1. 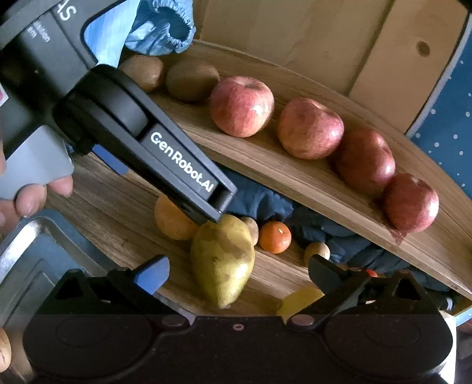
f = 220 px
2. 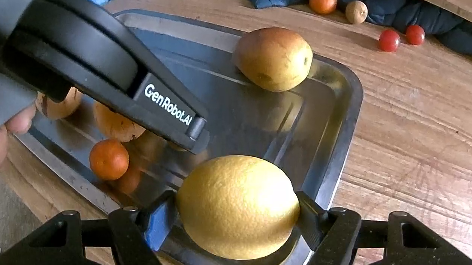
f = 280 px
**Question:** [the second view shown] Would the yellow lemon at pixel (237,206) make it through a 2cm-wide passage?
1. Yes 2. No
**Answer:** 2. No

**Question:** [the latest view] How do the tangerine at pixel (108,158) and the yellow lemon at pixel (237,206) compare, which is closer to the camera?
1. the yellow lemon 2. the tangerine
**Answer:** 1. the yellow lemon

